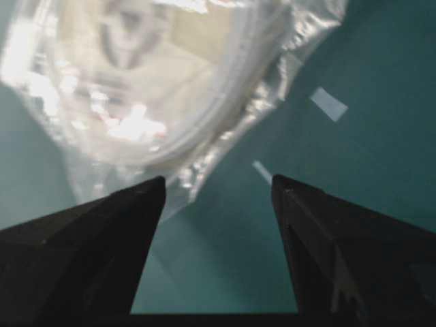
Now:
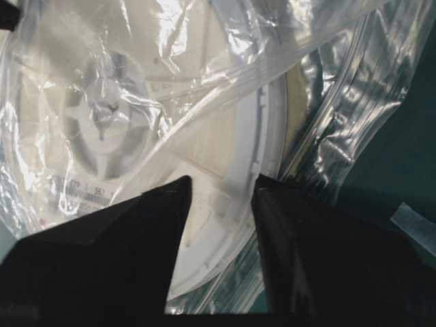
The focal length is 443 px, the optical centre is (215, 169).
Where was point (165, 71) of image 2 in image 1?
out of view
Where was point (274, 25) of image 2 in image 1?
out of view
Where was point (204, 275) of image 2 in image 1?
[183, 136]
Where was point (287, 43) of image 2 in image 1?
out of view
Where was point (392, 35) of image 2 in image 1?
out of view
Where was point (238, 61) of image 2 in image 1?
out of view
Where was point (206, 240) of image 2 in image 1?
[189, 111]
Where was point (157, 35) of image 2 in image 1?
out of view
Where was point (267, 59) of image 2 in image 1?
out of view
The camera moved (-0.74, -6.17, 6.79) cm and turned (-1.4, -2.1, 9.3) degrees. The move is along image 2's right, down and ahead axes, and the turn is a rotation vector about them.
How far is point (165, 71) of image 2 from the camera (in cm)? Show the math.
In image 1: out of view, so can't triangulate
Estimated depth ≈ 18.4 cm
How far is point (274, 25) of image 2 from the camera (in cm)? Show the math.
In image 1: out of view, so can't triangulate
Estimated depth ≈ 16.4 cm
